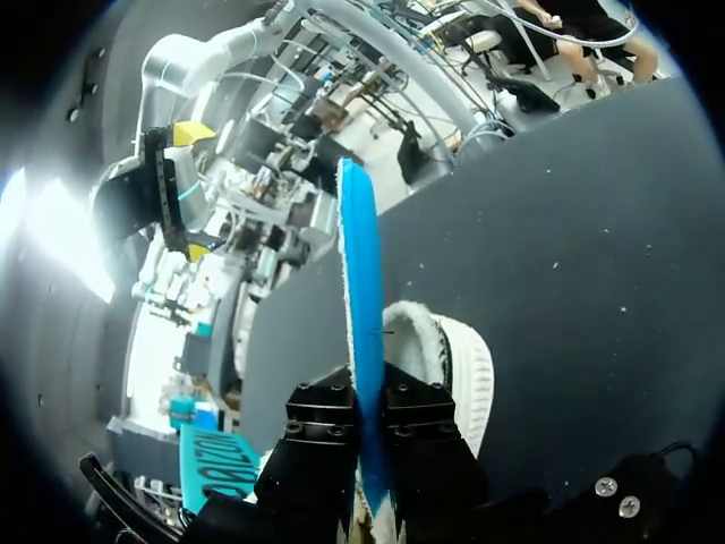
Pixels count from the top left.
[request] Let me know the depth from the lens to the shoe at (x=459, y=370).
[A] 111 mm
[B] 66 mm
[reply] [A] 111 mm
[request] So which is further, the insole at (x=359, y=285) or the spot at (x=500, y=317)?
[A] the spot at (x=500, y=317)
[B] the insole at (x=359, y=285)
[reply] [A] the spot at (x=500, y=317)
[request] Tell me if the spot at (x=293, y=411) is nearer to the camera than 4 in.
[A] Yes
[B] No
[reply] [A] Yes
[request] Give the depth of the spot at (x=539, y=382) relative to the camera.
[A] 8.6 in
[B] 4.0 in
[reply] [B] 4.0 in
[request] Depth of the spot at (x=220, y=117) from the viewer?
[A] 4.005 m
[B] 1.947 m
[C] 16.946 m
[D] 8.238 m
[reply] [A] 4.005 m
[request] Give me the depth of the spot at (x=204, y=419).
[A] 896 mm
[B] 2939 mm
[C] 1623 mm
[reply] [A] 896 mm
